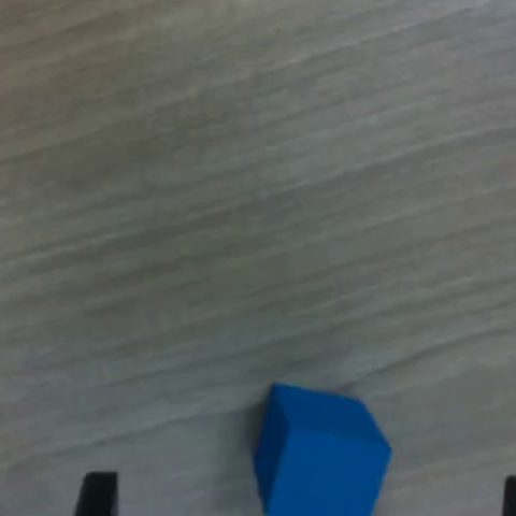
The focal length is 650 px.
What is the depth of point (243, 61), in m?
0.162
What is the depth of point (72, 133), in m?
0.165
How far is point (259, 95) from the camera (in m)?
0.163
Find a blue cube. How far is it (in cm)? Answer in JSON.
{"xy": [324, 454], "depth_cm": 15.9}
